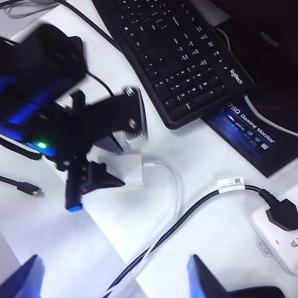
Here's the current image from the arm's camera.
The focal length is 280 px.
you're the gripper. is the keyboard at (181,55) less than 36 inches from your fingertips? yes
